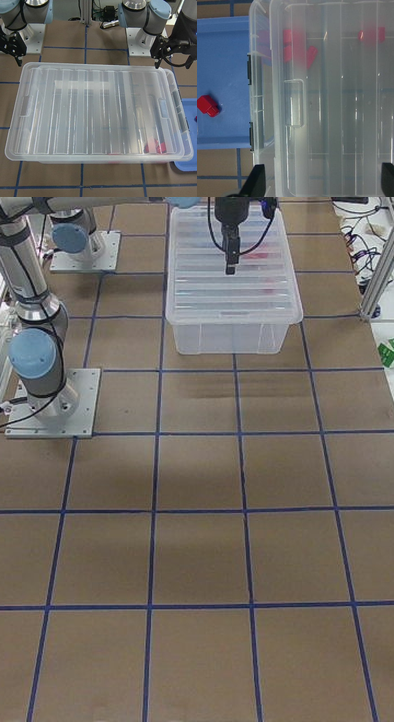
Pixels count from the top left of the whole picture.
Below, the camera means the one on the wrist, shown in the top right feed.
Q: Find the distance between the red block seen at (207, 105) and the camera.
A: About 49.3 centimetres
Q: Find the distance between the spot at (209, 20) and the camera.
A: About 49.0 centimetres
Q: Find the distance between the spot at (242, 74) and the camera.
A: About 50.8 centimetres
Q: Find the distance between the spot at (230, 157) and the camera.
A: About 52.9 centimetres
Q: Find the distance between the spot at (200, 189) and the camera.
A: About 54.5 centimetres
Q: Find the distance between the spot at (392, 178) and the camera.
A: About 12.0 centimetres
